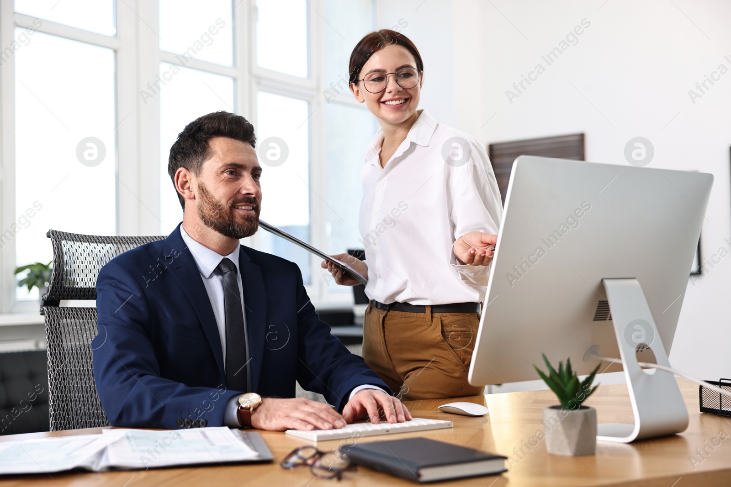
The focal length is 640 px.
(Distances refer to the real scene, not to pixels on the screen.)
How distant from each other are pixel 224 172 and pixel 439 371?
0.81 m

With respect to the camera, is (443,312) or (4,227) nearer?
(443,312)

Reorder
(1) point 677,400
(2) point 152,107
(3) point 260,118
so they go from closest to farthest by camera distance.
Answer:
1. (1) point 677,400
2. (2) point 152,107
3. (3) point 260,118

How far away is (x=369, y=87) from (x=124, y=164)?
2.29 m

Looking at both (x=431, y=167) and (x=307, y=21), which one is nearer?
(x=431, y=167)

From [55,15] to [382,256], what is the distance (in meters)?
2.64

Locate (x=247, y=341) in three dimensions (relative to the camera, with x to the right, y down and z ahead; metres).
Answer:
(-0.30, 0.25, 1.60)

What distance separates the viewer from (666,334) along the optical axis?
4.24 ft

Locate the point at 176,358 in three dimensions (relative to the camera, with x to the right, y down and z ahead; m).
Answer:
(-0.44, 0.27, 1.47)

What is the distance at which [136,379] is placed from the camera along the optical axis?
51.1 inches

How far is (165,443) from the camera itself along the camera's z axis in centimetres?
101

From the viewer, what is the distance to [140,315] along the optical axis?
4.72 ft

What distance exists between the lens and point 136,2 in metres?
3.81

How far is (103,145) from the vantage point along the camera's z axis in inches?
142

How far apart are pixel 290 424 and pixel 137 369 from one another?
15.1 inches

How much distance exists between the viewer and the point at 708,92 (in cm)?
431

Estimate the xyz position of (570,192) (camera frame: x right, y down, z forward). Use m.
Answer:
(0.35, -0.09, 1.07)

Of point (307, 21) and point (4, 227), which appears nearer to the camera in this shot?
point (4, 227)

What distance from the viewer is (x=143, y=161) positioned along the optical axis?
12.5ft

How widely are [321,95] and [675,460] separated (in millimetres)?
4484

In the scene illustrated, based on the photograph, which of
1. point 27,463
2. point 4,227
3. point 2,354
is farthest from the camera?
point 4,227

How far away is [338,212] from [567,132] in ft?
6.26

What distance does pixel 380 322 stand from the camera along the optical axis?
1.90m
